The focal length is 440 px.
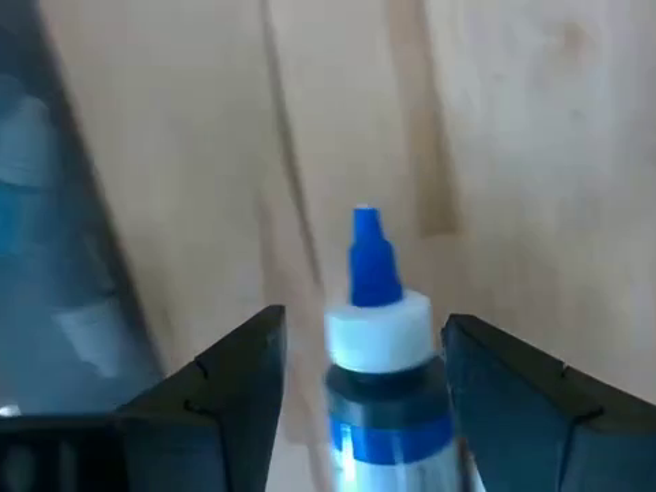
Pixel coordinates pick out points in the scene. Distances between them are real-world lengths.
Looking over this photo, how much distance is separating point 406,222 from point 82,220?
0.099 metres

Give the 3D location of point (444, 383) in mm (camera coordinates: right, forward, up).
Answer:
(29, 110, -34)

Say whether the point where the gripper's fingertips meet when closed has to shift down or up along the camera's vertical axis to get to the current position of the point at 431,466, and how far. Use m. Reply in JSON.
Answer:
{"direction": "down", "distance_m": 0.034}

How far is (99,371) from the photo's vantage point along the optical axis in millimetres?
138

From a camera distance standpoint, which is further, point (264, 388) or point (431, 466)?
point (431, 466)

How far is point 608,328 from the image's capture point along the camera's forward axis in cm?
12.6

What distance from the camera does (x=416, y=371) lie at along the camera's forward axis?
107 millimetres

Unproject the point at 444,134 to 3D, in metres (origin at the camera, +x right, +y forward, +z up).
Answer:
(0.033, 0.125, 0.031)

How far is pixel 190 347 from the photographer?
0.150 metres

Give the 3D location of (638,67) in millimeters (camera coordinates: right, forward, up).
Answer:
(80, 114, 46)

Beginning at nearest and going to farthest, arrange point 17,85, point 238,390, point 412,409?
1. point 238,390
2. point 412,409
3. point 17,85

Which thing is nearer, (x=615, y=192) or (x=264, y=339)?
(x=264, y=339)

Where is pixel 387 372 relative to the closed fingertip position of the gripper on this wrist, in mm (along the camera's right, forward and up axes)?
(4, -3, -10)

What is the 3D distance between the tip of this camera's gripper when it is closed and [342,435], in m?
0.028

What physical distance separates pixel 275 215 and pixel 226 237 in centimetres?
1.8

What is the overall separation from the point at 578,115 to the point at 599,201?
0.024 meters

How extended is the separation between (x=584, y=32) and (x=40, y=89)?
0.511 ft

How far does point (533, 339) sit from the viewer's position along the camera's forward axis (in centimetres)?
13.0

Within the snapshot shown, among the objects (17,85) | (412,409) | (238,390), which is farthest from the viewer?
(17,85)

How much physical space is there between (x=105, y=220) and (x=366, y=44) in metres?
0.099

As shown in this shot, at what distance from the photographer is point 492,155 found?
124 millimetres

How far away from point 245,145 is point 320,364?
0.073 metres

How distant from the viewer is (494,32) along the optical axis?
0.118 m

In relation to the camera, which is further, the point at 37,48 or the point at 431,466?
the point at 37,48

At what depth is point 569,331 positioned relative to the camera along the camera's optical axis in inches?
5.02

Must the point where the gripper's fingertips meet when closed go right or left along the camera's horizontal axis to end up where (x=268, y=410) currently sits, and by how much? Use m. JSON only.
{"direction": "left", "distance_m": 0.021}

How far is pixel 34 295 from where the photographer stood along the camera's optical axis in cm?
13.7
